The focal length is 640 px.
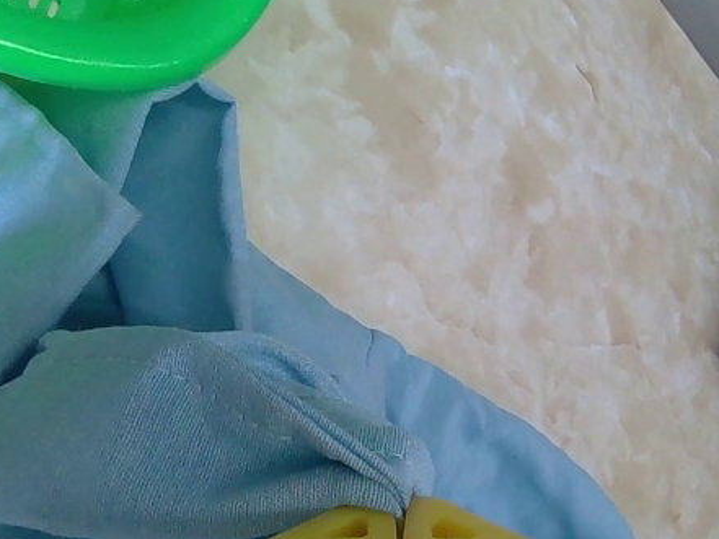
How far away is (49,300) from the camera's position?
190mm

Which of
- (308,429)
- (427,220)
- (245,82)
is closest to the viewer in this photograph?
(308,429)

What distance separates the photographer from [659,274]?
448 mm

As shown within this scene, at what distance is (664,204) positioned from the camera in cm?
45.8

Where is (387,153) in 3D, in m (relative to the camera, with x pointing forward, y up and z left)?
(0.327, 0.058, -0.014)

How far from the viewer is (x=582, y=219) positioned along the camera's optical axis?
406 mm

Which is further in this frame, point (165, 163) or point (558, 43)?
point (558, 43)

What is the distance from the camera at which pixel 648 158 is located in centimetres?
45.2

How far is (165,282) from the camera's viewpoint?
0.726 feet

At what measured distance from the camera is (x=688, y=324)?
0.464 m

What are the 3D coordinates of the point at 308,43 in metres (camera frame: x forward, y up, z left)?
(0.308, 0.107, 0.023)

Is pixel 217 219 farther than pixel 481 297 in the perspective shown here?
No

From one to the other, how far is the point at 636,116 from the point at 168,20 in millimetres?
372

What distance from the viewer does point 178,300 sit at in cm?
22.2

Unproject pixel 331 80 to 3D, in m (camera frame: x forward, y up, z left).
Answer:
(0.313, 0.091, 0.013)

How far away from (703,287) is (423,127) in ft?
0.930

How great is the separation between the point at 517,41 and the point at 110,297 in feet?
0.934

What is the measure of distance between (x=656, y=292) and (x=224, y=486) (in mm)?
418

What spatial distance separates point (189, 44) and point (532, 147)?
260 mm

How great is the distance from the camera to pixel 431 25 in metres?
0.351

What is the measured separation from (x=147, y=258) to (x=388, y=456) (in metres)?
0.154

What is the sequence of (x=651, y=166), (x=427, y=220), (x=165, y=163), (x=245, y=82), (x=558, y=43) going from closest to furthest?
1. (x=165, y=163)
2. (x=245, y=82)
3. (x=427, y=220)
4. (x=558, y=43)
5. (x=651, y=166)

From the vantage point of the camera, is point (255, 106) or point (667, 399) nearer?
point (255, 106)
